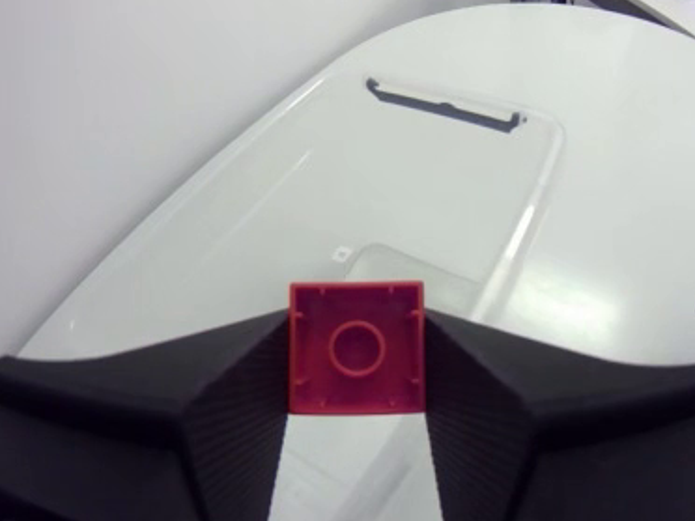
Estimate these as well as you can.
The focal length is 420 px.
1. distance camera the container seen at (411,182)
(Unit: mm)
Depth: 469 millimetres.
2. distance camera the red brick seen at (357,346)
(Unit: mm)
Depth: 104 millimetres.
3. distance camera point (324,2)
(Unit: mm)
Depth: 614 millimetres.
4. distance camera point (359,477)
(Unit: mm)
Depth: 294 millimetres.
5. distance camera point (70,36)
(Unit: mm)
Depth: 335 millimetres.
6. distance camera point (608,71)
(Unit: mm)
Depth: 544 millimetres.
